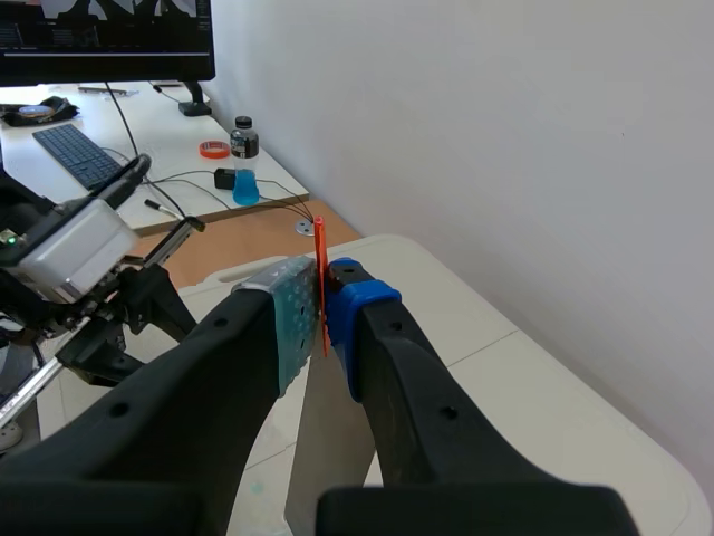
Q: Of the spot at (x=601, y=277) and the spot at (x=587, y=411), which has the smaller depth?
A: the spot at (x=587, y=411)
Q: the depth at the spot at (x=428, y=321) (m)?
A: 0.596 m
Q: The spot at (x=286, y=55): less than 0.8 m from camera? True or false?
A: false
